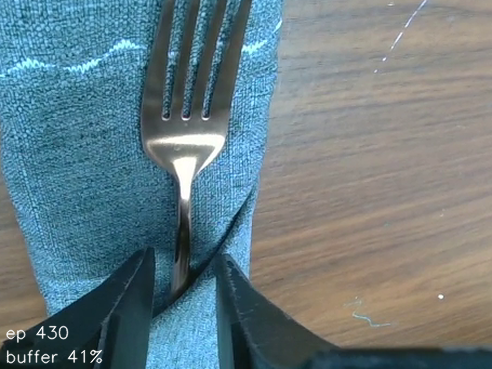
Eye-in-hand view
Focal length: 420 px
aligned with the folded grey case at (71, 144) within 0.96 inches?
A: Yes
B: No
B
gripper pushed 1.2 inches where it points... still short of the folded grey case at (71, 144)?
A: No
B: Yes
A
